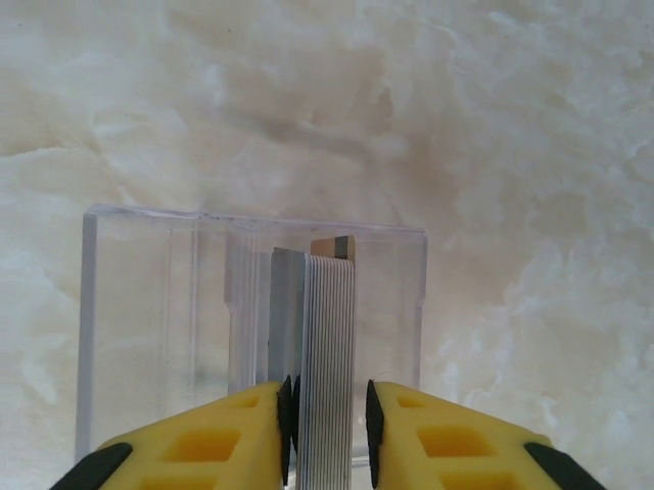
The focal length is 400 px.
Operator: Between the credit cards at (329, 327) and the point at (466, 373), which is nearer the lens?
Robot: credit cards at (329, 327)
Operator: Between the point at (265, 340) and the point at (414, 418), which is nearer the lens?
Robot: point at (414, 418)
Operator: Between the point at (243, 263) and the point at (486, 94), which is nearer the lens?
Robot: point at (243, 263)
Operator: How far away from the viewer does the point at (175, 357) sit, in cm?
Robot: 16
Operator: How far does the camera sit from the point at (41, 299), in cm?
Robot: 14
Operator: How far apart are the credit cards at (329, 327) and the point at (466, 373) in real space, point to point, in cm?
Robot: 12
